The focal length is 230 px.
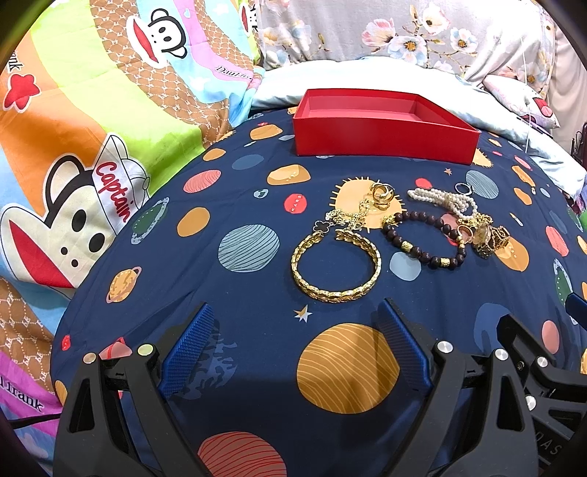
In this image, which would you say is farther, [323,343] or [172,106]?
[172,106]

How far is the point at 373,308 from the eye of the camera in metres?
0.125

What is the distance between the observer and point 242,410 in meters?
0.089

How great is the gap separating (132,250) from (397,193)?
26.6 cm

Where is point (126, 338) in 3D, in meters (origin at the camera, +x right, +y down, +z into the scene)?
(-0.120, 0.072, 0.117)

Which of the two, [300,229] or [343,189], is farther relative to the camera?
[343,189]

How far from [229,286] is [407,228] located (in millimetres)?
143

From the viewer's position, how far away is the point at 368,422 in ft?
0.259

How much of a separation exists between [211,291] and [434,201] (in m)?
0.201

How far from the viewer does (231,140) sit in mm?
348

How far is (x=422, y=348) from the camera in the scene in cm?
6.8

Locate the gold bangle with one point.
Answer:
(336, 266)

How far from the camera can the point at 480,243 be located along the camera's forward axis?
0.442 feet

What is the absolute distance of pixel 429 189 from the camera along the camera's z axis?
0.200 meters

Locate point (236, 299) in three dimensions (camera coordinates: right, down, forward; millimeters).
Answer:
(-37, 39, 139)

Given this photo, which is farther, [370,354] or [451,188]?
[451,188]

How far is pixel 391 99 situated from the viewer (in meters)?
0.377

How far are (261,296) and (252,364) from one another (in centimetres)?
4.5

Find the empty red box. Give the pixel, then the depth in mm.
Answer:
[385,127], 225 mm
